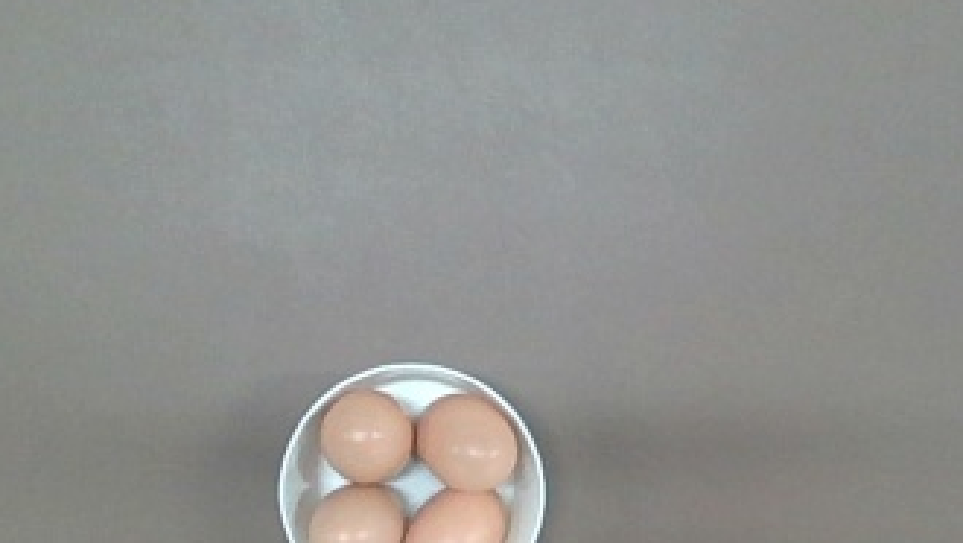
The physical width of the top egg at 363,427 comes out to 41 millimeters.
Seen from the camera, the bowl at 415,383 lies at a depth of 533 millimeters.
